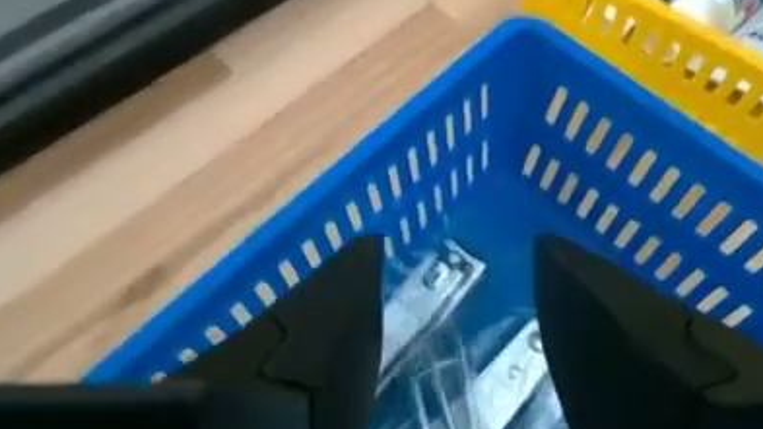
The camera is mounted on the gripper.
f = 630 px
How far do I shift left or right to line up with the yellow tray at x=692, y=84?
2.9 inches to the right.

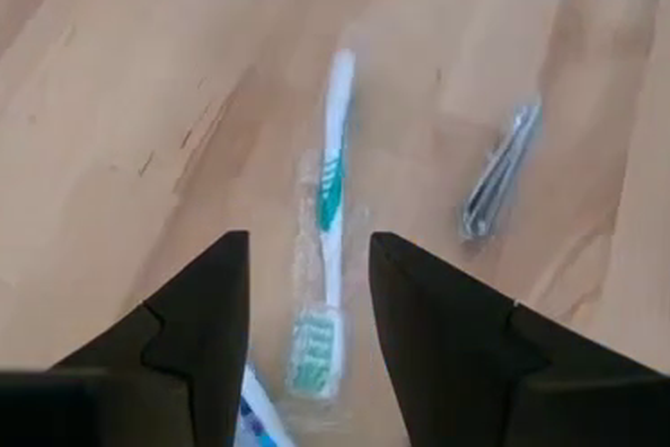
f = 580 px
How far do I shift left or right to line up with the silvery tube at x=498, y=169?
3.8 inches to the right.

